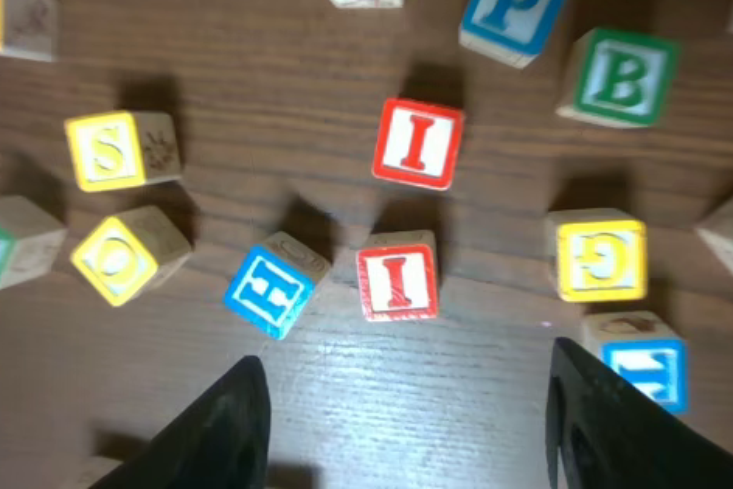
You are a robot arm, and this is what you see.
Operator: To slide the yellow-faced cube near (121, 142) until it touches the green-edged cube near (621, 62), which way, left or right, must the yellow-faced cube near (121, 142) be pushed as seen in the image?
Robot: right
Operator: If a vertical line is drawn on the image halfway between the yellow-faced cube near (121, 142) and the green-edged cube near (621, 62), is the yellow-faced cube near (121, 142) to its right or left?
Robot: left
